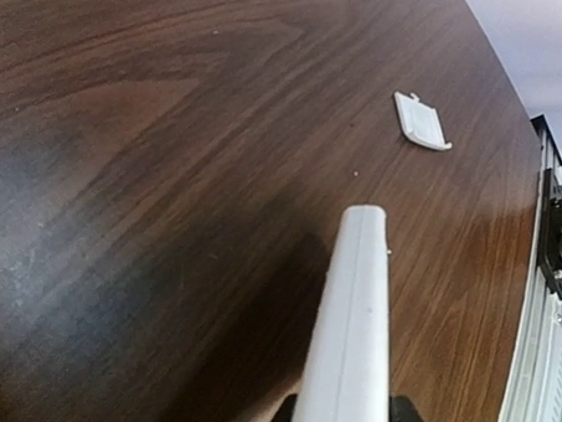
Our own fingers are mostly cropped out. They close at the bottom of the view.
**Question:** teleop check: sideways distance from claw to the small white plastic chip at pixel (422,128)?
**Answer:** right: 4.9 centimeters

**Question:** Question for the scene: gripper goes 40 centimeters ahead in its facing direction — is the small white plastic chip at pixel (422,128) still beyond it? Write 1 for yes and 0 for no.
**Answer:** 0

